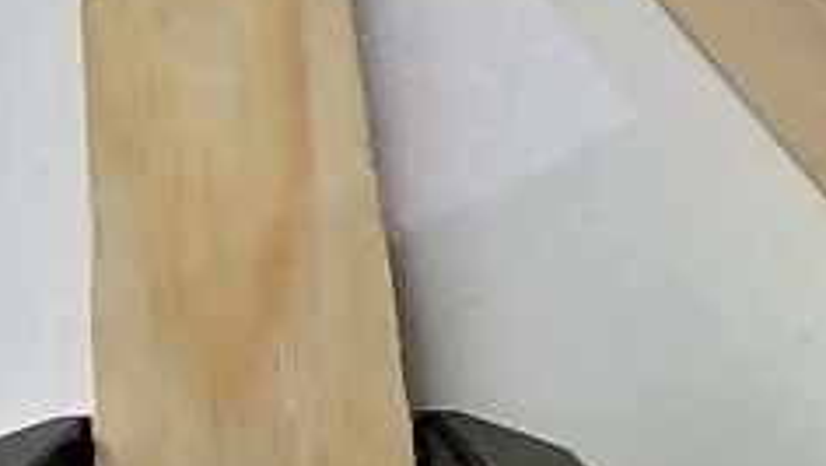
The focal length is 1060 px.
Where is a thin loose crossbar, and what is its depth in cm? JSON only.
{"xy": [232, 148], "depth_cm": 10.2}
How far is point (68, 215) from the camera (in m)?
0.12
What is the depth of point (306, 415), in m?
0.09
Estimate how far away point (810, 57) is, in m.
0.11
